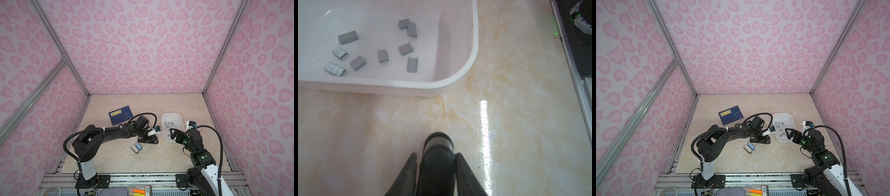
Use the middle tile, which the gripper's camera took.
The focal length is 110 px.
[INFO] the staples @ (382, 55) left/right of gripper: left
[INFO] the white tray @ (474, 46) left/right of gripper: right
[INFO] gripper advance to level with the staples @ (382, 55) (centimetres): 11.4
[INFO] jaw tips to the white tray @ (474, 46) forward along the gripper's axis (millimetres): 53
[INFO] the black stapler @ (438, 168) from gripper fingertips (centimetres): 1.6
